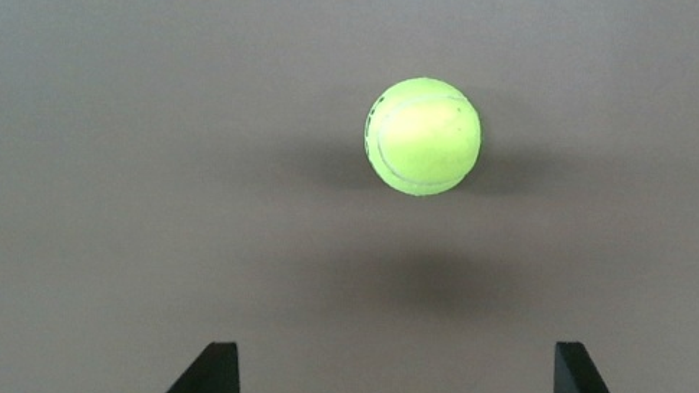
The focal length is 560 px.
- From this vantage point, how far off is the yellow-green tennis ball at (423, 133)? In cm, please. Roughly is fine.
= 30
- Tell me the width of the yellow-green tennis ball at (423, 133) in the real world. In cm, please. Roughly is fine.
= 6
